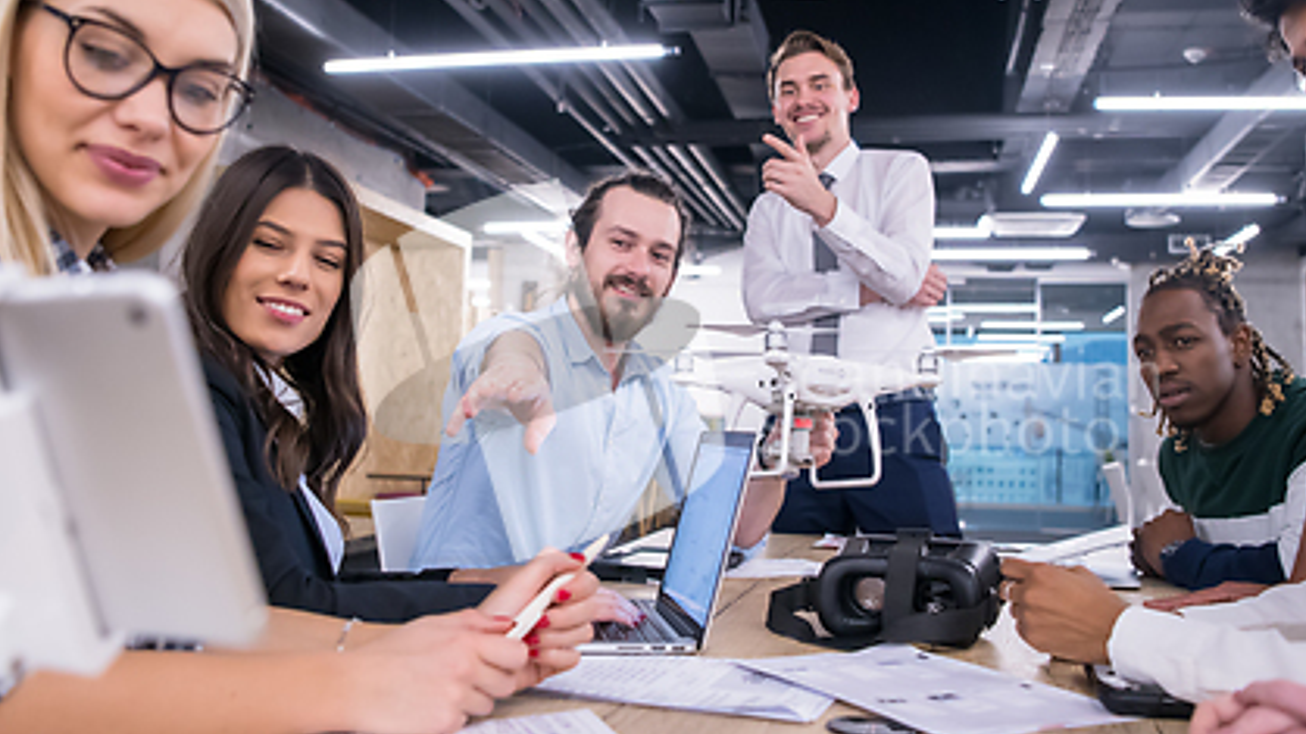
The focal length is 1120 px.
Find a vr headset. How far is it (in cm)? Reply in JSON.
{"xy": [895, 591], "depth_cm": 103.2}
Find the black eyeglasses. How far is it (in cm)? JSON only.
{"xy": [139, 67], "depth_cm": 68.0}
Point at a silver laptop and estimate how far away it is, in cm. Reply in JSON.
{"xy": [692, 554], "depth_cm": 112.1}
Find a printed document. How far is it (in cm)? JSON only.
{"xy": [938, 691], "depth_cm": 85.9}
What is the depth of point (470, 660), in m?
0.741
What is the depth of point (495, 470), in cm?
167.6
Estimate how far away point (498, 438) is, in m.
1.667
